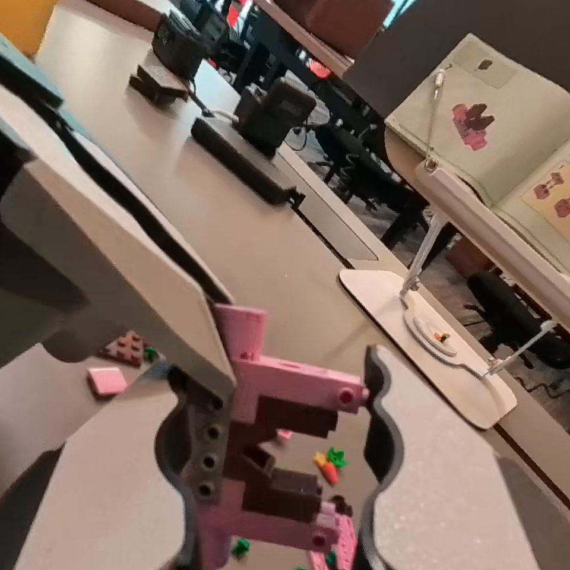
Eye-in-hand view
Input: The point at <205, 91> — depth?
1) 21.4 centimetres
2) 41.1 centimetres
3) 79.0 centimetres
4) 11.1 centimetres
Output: 3
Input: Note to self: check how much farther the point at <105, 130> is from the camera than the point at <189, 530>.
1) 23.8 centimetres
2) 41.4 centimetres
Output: 2
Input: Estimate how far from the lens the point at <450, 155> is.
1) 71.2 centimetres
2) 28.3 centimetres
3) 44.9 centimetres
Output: 3
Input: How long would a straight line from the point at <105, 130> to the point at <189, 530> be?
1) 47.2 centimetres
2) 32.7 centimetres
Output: 1
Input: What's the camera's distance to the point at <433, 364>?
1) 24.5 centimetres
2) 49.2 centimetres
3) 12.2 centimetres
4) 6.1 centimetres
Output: 2
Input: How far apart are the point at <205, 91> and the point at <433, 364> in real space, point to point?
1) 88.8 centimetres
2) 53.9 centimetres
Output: 2
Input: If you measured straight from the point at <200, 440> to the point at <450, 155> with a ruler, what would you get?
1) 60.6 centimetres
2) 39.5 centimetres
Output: 2
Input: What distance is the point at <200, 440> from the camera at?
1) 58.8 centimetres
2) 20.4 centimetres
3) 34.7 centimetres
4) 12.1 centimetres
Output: 4
